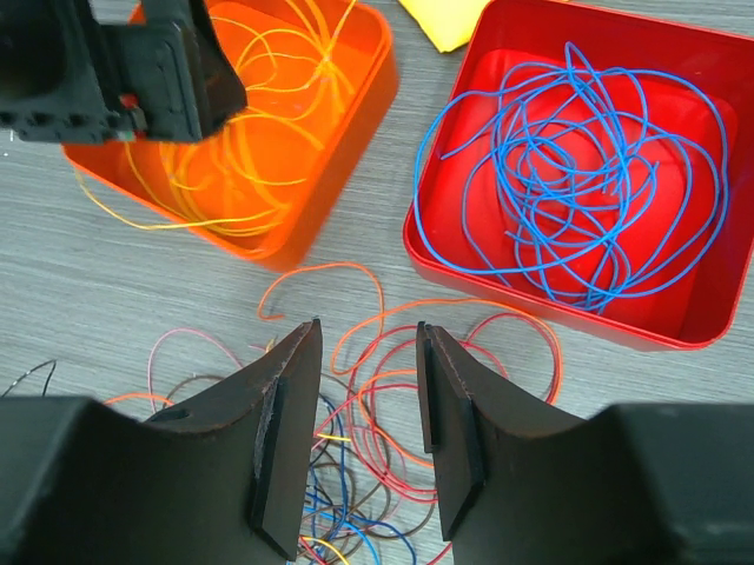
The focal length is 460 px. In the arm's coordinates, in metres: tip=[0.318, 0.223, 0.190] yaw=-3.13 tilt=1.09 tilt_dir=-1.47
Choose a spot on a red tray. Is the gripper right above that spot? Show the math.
Red tray: at (689, 314)
Going straight down, the gripper lands at: (418, 360)
Gap right in the picture ≈ 0.171 m
Gap up in the picture ≈ 0.027 m
Picture right, in the arm's axes = (cos(yaw), sin(yaw)) = (cos(-3.13), sin(-3.13)) = (-1.000, -0.012)
Picture up, in the arm's axes = (-sin(yaw), cos(yaw)) = (0.012, -1.000)
Move = gap right × picture right + gap up × picture up = 0.171 × (-1.000, -0.012) + 0.027 × (0.012, -1.000) = (-0.171, -0.029) m
Goal = tip + move = (0.318, 0.223) + (-0.171, -0.029) = (0.147, 0.194) m
Distance to move = √((-0.171)² + (-0.029)²) = 0.173 m
Lined up (within 0.02 m)? 0.173 ≥ 0.02, so no
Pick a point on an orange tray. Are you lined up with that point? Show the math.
Orange tray: at (321, 170)
Going straight down, the gripper lands at: (418, 360)
Gap right in the picture ≈ -0.055 m
Gap up in the picture ≈ 0.117 m
Picture right, in the arm's axes = (cos(yaw), sin(yaw)) = (cos(-3.13), sin(-3.13)) = (-1.000, -0.012)
Picture up, in the arm's axes = (-sin(yaw), cos(yaw)) = (0.012, -1.000)
Move = gap right × picture right + gap up × picture up = -0.055 × (-1.000, -0.012) + 0.117 × (0.012, -1.000) = (0.056, -0.116) m
Goal = tip + move = (0.318, 0.223) + (0.056, -0.116) = (0.374, 0.107) m
Distance to move = √(0.056² + (-0.116)²) = 0.129 m
Lined up (within 0.02 m)? 0.129 ≥ 0.02, so no
